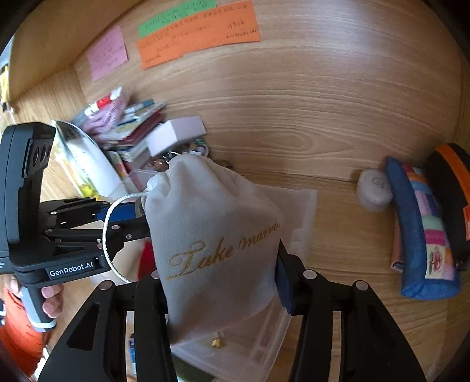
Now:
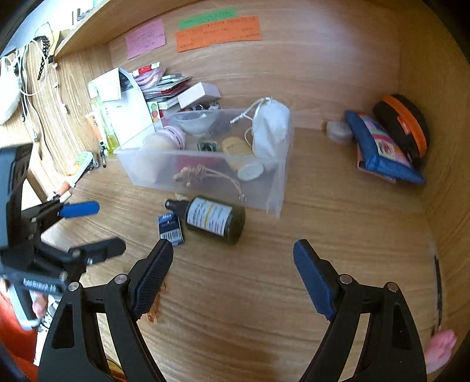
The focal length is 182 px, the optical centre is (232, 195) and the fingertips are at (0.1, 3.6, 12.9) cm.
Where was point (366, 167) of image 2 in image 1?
[403, 292]
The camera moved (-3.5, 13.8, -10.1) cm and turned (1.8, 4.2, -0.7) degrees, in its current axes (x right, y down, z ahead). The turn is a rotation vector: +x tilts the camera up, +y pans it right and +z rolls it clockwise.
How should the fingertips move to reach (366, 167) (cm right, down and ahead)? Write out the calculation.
Match in image 1: (403, 292)
Lens distortion: too large to triangulate
Depth ≈ 20.5 cm
Right of the camera ≈ 19.1 cm
Down from the camera ≈ -4.0 cm
Offset = (right, down, depth) − fingertips = (19.1, -4.0, 20.5) − (0.1, 3.6, 12.9) = (19.0, -7.6, 7.6) cm
Between the fingers? no
